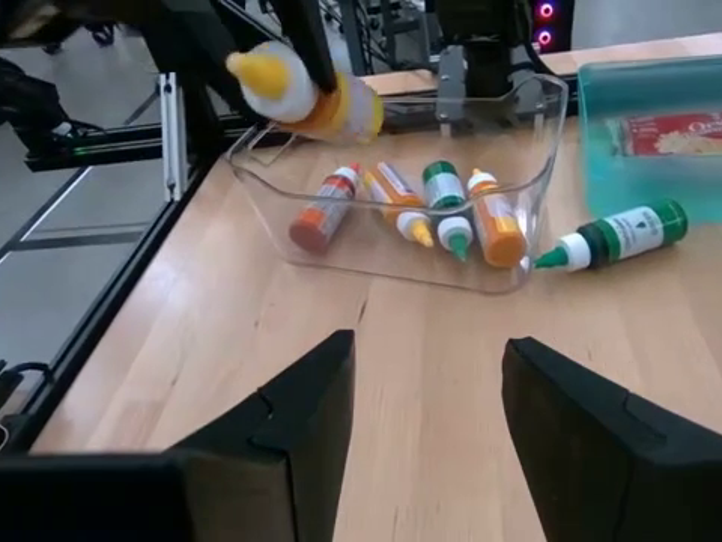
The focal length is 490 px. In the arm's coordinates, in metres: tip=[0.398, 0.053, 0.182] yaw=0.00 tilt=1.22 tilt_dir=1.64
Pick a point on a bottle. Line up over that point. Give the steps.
Bottle: pixel (646, 228)
Spot straight below the gripper: below the picture
Error right in the picture ≈ 0.157 m
Error up in the picture ≈ 0.228 m
Picture right, in the arm's axes = (cos(yaw), sin(yaw)) = (cos(0.00), sin(0.00)) = (1.000, 0.000)
Picture up, in the arm's axes = (-sin(yaw), cos(yaw)) = (0.000, 1.000)
Move = error right × picture right + error up × picture up = 0.157 × (1.000, 0.000) + 0.228 × (0.000, 1.000) = (0.157, 0.228) m
New position = tip + move = (0.398, 0.053) + (0.157, 0.228) = (0.555, 0.281) m
Distance to move = √(0.157² + 0.228²) = 0.277 m
Already lined up (within 0.02 m)? 0.277 ≥ 0.02, so no
